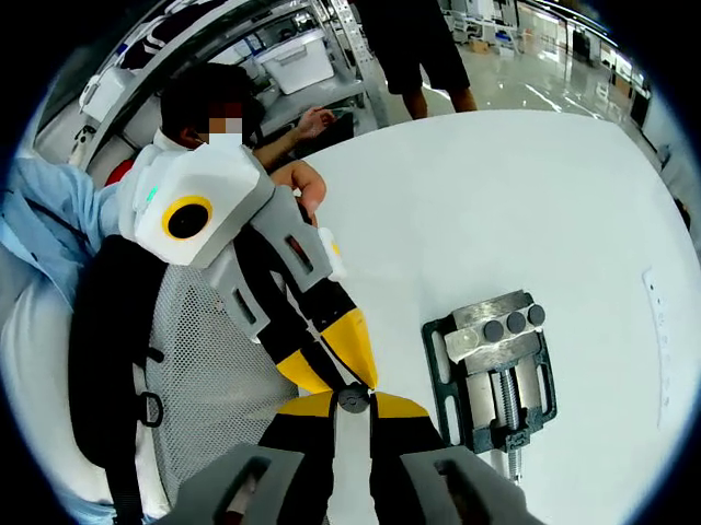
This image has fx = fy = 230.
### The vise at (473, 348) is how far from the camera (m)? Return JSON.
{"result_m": 0.172}

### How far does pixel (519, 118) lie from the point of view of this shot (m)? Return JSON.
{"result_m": 0.312}

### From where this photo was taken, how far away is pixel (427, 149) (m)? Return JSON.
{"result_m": 0.335}

